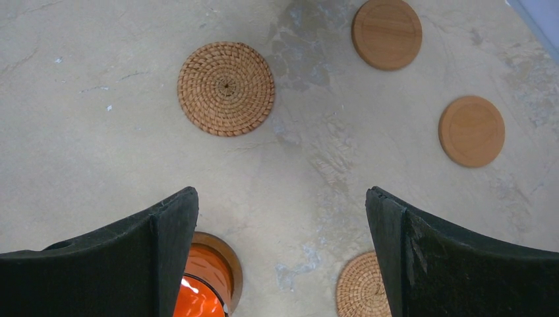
the woven coaster at (226, 79) depth along approach from the jaw tips:
19.2 cm
the woven coaster at (226, 79) left or right of hand:
Left
